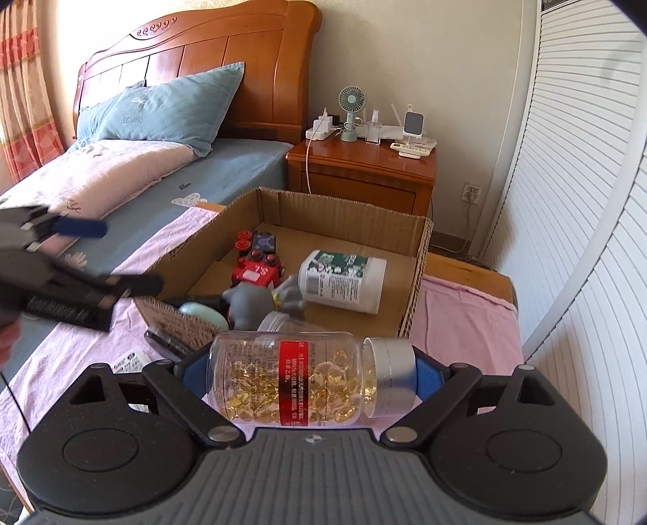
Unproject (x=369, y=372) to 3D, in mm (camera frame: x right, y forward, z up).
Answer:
(22, 112, -37)

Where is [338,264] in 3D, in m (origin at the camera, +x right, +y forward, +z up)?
(0.024, 0.299, 0.012)

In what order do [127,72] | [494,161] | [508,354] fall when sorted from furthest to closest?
1. [127,72]
2. [494,161]
3. [508,354]

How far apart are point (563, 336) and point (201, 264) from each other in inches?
24.51

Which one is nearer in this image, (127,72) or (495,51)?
(495,51)

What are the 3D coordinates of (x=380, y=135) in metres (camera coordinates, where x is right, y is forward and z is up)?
(0.246, 1.005, 0.521)

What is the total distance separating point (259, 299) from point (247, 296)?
1.2 centimetres

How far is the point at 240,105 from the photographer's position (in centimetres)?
104.3

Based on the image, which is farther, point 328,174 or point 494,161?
point 494,161

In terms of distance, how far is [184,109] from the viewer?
0.889 metres

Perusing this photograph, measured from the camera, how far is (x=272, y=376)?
0.345 ft

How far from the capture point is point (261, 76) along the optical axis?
0.955m

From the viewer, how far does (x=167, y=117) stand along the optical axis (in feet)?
2.932

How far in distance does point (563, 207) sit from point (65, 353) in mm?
997

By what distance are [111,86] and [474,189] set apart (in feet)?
6.646

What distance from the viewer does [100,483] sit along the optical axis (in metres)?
0.034

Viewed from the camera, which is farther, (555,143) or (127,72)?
(127,72)

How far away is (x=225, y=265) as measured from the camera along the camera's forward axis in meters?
0.371

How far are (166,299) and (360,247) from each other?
257 mm

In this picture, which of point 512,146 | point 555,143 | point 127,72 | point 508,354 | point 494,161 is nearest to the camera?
point 508,354

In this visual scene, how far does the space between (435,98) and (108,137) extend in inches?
53.55

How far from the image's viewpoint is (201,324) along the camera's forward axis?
0.225 m

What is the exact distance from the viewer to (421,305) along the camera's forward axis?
345 mm
